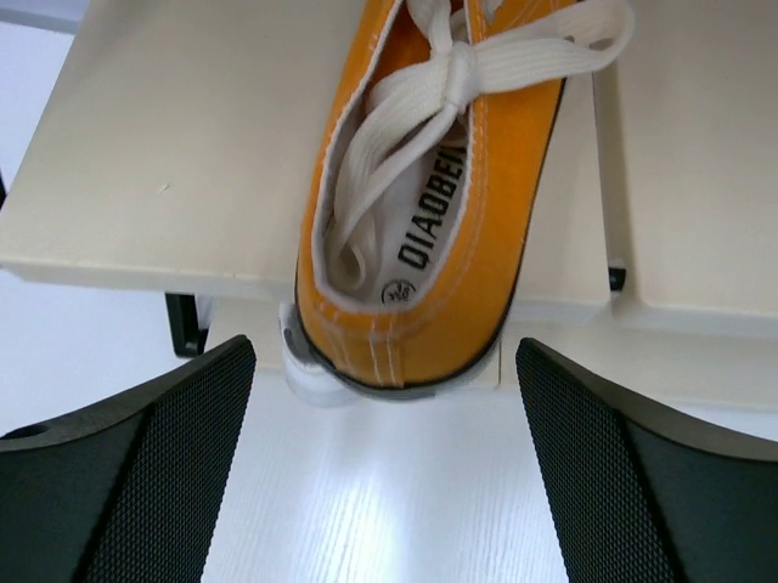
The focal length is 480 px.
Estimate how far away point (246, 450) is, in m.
0.37
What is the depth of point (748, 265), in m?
0.17
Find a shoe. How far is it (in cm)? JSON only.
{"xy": [441, 122], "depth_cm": 11.4}
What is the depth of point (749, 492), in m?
0.05
